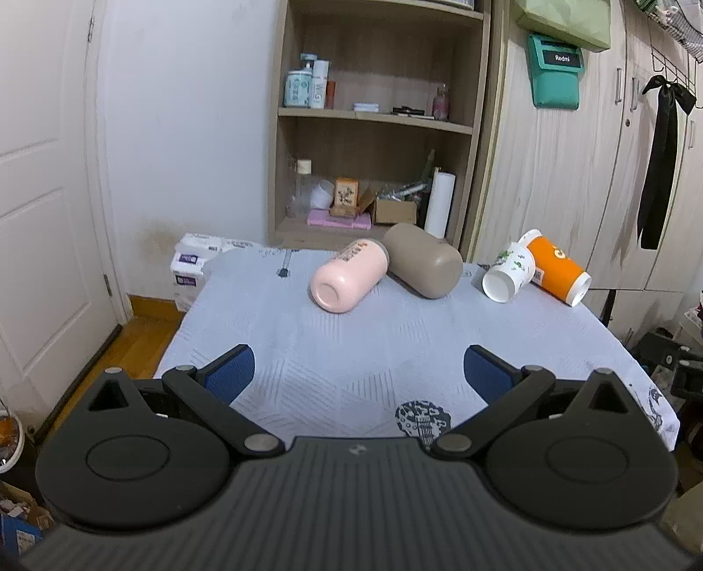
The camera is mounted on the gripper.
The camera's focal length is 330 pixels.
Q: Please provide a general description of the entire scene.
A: A black gripper with blue pads faces a table covered with a pale patterned cloth, on which several cylindrical containers in pink, brown, white and orange lie on their sides. Behind the table stands an open wooden shelving unit holding assorted small items, with a white door to the left and light wood-toned cabinets to the right. A teal item and a black strip of fabric hang in front of the cabinets.
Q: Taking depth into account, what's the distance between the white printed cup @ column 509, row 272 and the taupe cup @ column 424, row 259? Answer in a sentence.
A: distance from the white printed cup @ column 509, row 272 to the taupe cup @ column 424, row 259 is roughly 0.127 meters
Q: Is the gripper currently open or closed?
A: The gripper is open.
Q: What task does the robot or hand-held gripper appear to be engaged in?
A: The gripper appears to be approaching a table in order to handle the cup-like containers lying on it.
